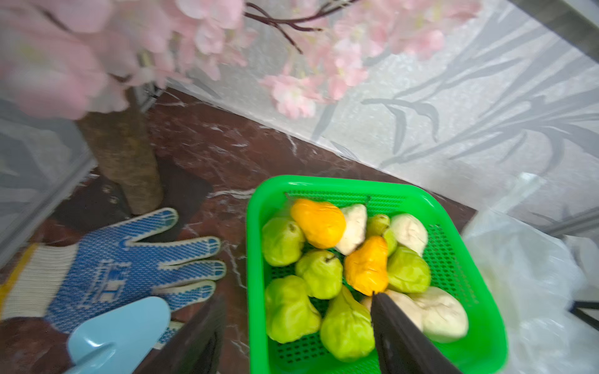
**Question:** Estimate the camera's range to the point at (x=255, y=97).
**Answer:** About 19.1in.

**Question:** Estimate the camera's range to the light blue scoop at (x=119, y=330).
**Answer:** About 9.0in.

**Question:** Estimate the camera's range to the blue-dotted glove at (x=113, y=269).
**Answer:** About 10.3in.

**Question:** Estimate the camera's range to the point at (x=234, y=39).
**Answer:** About 6.4in.

